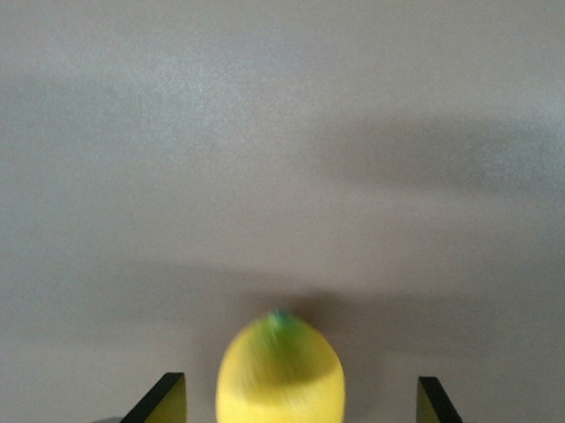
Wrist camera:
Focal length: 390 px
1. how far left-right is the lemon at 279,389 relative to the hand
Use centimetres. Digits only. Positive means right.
-0.9
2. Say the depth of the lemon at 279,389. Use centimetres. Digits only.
15.9
